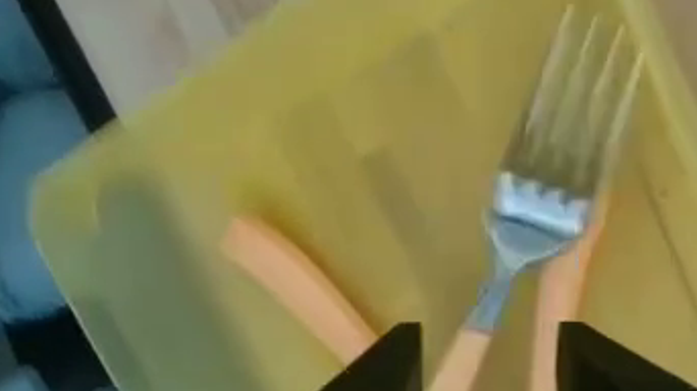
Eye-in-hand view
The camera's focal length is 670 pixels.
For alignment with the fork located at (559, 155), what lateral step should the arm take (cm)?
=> 2.2 right
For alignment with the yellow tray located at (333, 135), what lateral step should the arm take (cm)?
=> 4.6 left
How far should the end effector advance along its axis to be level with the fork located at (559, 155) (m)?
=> 0.084
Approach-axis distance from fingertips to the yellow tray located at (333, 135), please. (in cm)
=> 12.0
